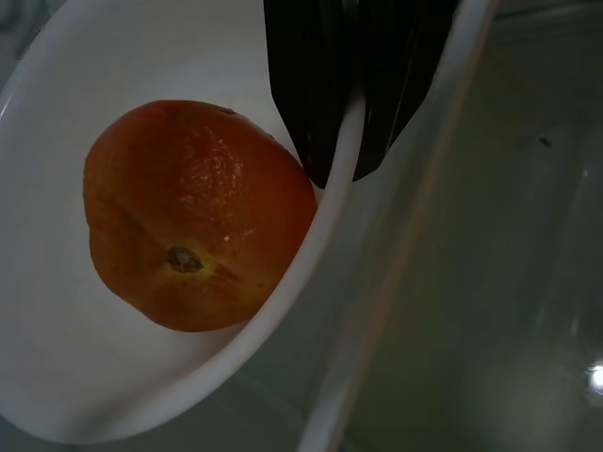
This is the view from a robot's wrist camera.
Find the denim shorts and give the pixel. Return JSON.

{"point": null}

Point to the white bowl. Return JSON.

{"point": [114, 378]}

